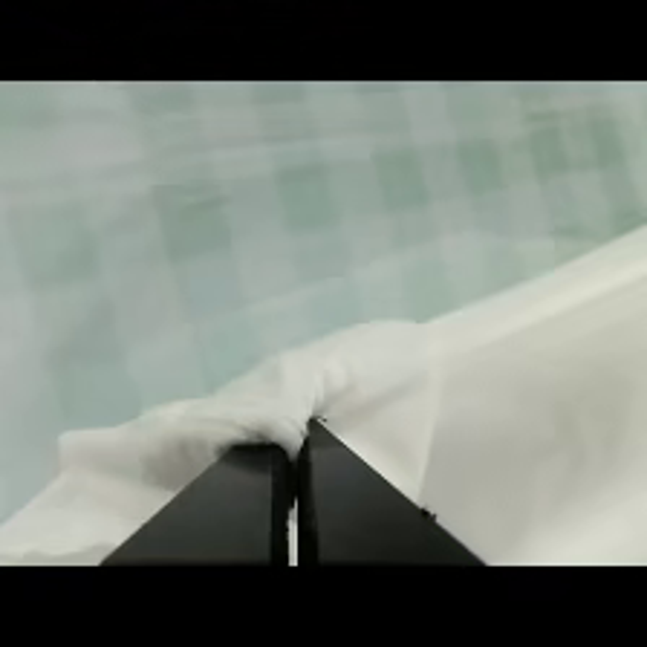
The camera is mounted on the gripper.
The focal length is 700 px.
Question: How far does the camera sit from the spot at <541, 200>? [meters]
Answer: around 0.524 m

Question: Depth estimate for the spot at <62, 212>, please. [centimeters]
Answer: around 35.0 cm

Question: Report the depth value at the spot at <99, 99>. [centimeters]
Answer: around 36.7 cm

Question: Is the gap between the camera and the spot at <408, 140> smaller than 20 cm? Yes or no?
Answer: no

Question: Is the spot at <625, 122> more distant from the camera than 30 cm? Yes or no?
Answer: yes

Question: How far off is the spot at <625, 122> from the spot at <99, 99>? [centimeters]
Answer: around 44.3 cm

